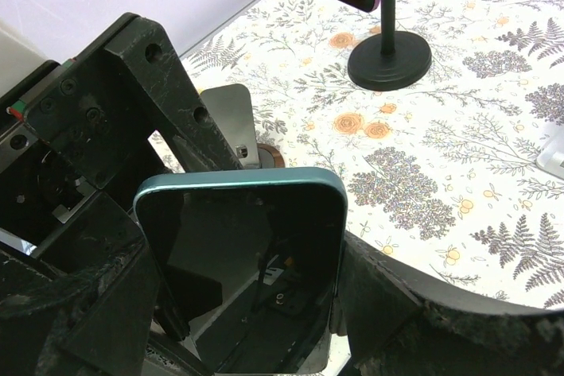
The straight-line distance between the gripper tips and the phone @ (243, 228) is 32 millimetres.
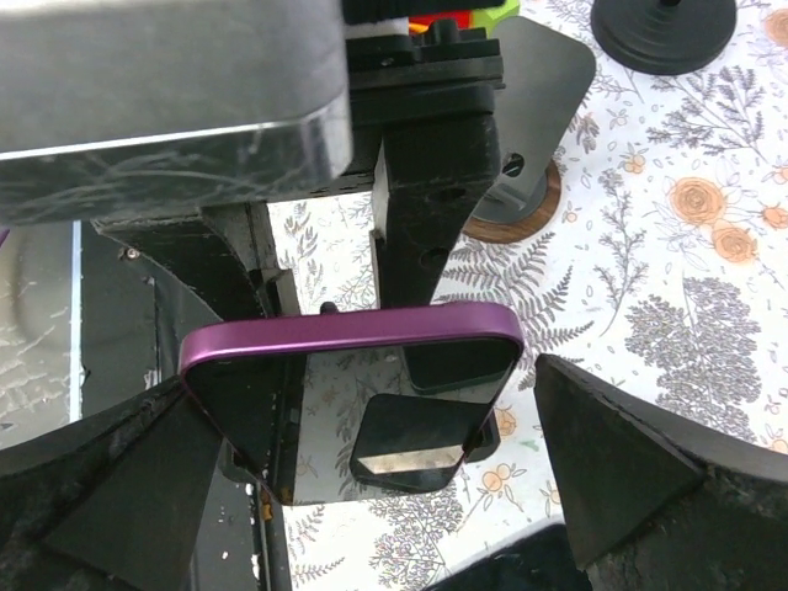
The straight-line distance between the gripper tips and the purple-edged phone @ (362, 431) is 19 millimetres.
